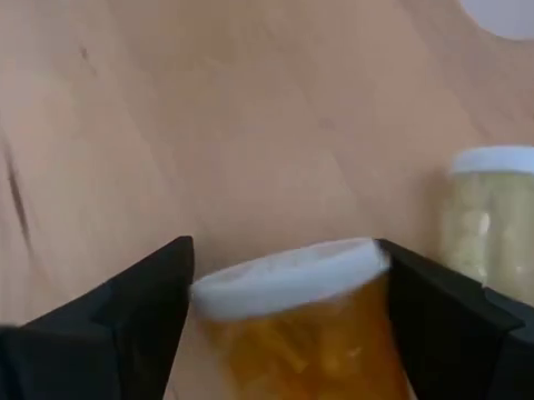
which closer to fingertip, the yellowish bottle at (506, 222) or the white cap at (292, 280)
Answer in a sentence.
Out of the yellowish bottle at (506, 222) and the white cap at (292, 280), the TCP is closer to the white cap.
